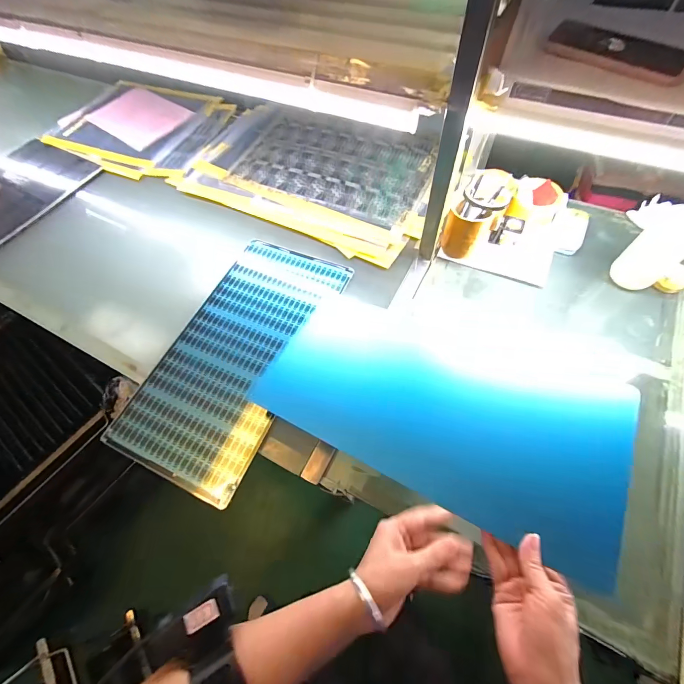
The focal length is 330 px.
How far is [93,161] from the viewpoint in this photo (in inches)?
37.91

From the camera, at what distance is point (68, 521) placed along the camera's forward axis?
102.2cm

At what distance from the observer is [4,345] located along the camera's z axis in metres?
0.98

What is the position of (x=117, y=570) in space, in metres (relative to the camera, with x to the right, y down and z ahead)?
(-0.756, 0.770, 1.105)

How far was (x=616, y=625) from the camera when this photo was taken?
0.42 meters

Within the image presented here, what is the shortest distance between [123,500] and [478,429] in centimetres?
122.6

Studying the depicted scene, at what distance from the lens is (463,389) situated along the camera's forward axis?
561 millimetres

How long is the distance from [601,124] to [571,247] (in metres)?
0.29

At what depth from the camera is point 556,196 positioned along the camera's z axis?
0.69 metres

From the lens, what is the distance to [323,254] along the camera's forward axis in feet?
2.36

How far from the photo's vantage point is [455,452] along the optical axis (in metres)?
0.55

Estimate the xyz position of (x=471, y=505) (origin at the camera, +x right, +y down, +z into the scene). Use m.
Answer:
(0.201, 0.255, 0.510)

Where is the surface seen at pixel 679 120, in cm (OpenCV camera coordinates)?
(37.9, -24.8, 36.7)

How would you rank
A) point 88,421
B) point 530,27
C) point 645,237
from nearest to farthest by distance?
point 530,27, point 645,237, point 88,421

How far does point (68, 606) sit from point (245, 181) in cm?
138.3

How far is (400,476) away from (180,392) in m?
0.42

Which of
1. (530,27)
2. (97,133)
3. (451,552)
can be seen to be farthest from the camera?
(97,133)

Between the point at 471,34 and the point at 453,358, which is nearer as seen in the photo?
the point at 471,34

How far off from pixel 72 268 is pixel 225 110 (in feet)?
2.14

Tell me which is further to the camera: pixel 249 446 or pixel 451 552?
pixel 249 446

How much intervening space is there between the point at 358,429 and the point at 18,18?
1.13 meters

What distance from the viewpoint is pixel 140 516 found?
1.17 metres

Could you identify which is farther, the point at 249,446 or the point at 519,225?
the point at 519,225
